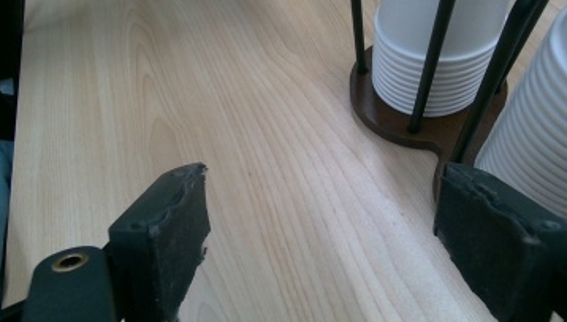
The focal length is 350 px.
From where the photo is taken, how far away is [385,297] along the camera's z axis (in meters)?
0.184

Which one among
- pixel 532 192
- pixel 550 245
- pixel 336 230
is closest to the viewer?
pixel 550 245

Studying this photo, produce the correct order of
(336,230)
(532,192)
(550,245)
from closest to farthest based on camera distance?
(550,245)
(532,192)
(336,230)

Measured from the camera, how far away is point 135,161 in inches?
10.60

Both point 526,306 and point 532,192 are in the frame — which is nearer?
point 526,306

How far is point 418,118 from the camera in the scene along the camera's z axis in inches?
8.28

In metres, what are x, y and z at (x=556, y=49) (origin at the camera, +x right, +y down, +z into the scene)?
(0.098, -0.040, 0.120)

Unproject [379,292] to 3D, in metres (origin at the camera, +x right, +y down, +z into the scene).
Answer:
(0.053, 0.072, 0.186)

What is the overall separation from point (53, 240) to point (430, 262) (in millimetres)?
250

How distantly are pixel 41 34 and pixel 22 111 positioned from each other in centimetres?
12.0

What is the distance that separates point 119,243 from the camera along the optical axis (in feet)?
0.215

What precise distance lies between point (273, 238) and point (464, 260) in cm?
14.2

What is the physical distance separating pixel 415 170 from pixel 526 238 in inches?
6.38

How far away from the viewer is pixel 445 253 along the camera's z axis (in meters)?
0.191

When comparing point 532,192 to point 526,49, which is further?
point 526,49

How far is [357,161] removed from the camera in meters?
0.233

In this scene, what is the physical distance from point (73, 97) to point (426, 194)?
316mm

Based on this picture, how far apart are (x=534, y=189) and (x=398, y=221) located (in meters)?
0.075

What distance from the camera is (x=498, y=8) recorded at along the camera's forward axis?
17.0cm

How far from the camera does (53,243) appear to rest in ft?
0.798

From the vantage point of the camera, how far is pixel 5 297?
0.748ft

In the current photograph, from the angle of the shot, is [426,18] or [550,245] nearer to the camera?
[550,245]

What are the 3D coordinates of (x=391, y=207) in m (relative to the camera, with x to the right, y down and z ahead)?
(0.068, 0.029, 0.211)
